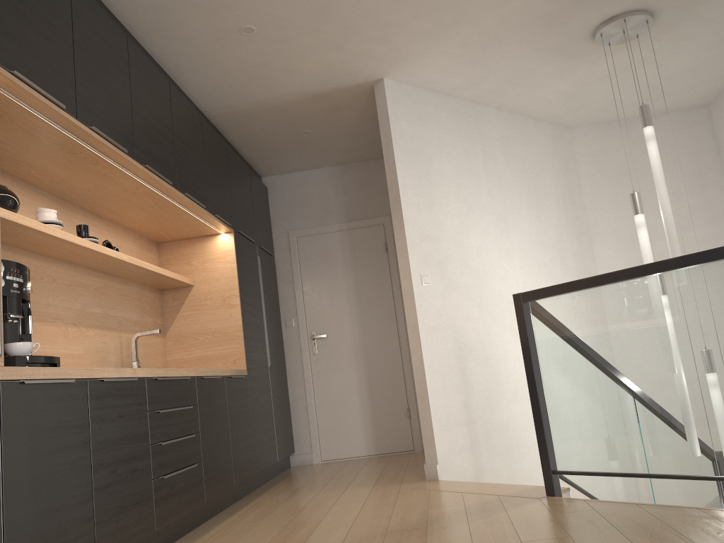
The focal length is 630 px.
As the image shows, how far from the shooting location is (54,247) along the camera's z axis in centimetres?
315

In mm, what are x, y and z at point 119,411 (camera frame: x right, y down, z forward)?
(-1028, 593, 2661)

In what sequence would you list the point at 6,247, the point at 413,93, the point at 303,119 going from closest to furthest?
the point at 6,247
the point at 413,93
the point at 303,119

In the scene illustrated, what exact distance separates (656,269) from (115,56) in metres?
2.73

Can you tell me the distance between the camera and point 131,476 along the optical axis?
2684 mm

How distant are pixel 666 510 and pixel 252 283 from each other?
11.0 feet

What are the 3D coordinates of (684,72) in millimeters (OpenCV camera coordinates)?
(2508, -1550, 4882)

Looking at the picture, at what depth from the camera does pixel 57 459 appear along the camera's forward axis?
219cm

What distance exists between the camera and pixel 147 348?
14.2 feet

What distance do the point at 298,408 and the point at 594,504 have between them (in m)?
3.30

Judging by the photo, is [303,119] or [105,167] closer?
[105,167]

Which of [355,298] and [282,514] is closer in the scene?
[282,514]

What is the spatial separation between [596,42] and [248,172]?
9.47 ft

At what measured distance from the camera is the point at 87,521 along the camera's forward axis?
2314mm

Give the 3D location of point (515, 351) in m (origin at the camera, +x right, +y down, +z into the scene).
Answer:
(1.13, 0.59, 4.60)

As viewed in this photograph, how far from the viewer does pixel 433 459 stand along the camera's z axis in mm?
3939

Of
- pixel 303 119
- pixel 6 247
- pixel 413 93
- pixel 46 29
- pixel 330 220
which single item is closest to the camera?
pixel 46 29

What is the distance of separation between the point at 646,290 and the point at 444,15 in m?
2.00

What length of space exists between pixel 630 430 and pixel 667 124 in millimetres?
3879

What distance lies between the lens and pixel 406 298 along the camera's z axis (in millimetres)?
4142

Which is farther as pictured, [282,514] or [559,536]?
[282,514]

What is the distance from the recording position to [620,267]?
5515mm

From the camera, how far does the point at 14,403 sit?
2.01 m
